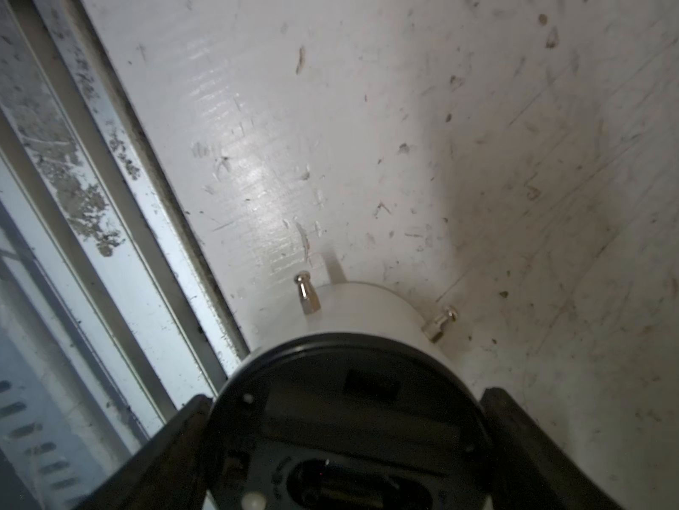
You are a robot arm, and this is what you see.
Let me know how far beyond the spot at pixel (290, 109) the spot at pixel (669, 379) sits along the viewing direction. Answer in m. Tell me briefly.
Something like 0.027 m.
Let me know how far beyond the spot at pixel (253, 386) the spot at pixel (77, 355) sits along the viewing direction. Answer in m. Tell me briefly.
Something like 0.053 m.
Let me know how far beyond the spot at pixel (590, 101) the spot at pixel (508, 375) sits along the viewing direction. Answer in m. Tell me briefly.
Something like 0.029 m.
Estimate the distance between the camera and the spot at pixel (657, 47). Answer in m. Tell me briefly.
Around 0.094 m.
